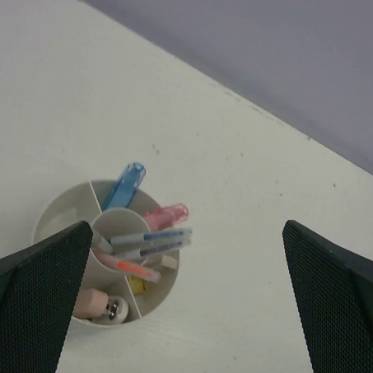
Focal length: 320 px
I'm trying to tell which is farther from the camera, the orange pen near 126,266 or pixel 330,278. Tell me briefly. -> The orange pen near 126,266, I'd say.
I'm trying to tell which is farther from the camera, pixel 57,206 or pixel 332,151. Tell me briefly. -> Pixel 332,151, I'd say.
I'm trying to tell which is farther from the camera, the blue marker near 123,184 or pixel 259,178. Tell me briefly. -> Pixel 259,178, I'd say.
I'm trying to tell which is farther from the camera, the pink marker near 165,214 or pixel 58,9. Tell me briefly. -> Pixel 58,9, I'd say.
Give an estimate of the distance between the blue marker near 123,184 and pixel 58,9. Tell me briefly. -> That's roughly 0.392 m.
